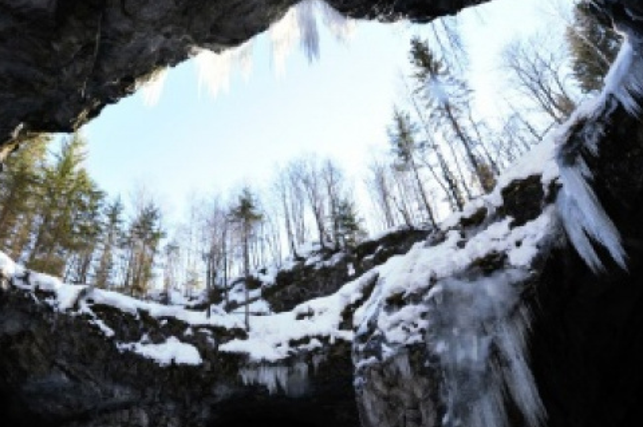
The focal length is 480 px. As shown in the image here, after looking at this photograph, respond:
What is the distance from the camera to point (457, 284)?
7.84 meters

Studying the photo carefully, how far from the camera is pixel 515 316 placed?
23.3 ft

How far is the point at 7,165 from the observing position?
2091 cm

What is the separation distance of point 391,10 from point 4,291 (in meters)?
10.8

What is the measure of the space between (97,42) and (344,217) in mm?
24394

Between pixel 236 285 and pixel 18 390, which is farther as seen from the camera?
pixel 236 285

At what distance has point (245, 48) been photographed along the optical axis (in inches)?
326

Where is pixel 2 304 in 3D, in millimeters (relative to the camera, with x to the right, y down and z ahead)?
(-7846, 2242, 10978)

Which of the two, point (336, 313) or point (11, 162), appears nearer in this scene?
point (336, 313)

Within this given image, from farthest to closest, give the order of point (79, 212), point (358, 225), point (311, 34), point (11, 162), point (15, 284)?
point (358, 225) → point (79, 212) → point (11, 162) → point (15, 284) → point (311, 34)

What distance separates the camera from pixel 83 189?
25045mm

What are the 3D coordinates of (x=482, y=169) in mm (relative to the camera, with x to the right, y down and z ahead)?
(6644, -1814, 21308)

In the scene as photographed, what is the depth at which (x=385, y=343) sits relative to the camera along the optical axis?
8305 millimetres

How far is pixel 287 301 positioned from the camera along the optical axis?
22892mm

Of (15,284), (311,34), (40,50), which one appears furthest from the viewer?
(15,284)

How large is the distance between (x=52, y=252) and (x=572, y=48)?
997 inches

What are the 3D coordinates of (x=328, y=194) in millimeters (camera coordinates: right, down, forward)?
(390, -1226, 33008)

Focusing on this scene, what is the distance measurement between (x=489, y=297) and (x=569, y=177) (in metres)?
2.05

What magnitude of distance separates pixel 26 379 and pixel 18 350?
3.08 ft

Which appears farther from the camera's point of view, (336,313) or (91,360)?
(336,313)

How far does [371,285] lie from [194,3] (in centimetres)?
1057

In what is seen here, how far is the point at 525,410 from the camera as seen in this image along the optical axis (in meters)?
6.62

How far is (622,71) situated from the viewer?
23.6 ft
